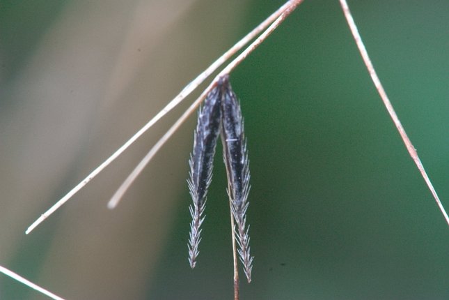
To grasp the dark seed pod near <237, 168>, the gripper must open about 0.2 centimetres.
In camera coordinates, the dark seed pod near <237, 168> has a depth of 6.0 centimetres.
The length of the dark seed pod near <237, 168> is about 1.8 centimetres.
